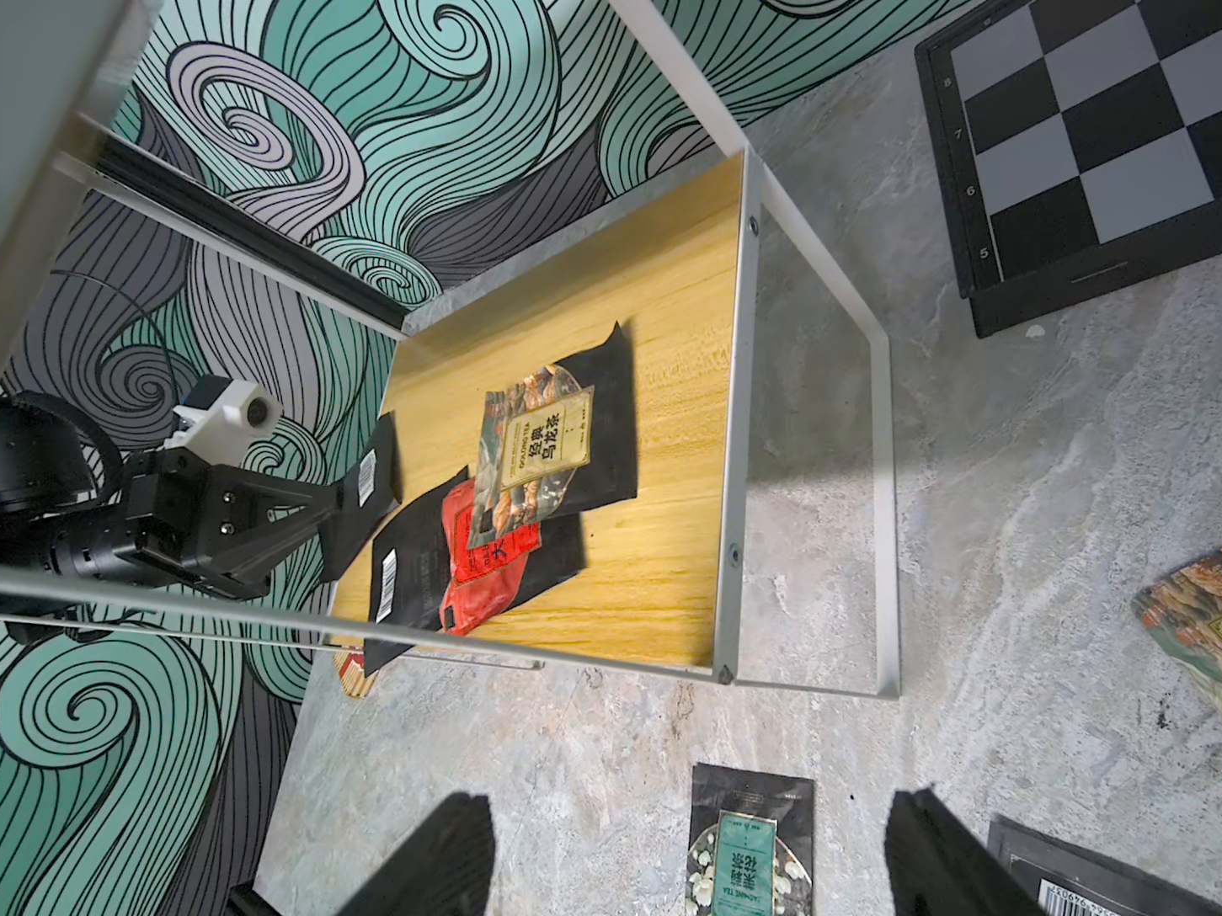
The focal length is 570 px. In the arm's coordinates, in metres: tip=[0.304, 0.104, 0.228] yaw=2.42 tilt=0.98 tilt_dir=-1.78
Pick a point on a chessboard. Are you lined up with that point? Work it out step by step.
Chessboard: at (1148, 131)
Going straight down, the gripper lands at: (966, 759)
Offset right in the picture ≈ 0.122 m
Offset up in the picture ≈ 0.249 m
Picture right, in the arm's axes = (cos(yaw), sin(yaw)) = (cos(2.42), sin(2.42)) = (-0.751, 0.661)
Picture up, in the arm's axes = (-sin(yaw), cos(yaw)) = (-0.661, -0.751)
Move = offset right × picture right + offset up × picture up = 0.122 × (-0.751, 0.661) + 0.249 × (-0.661, -0.751) = (-0.256, -0.106) m
Goal = tip + move = (0.304, 0.104) + (-0.256, -0.106) = (0.048, -0.002) m
Distance to move = √((-0.256)² + (-0.106)²) = 0.277 m
Lined up (within 0.02 m)? 0.277 ≥ 0.02, so no
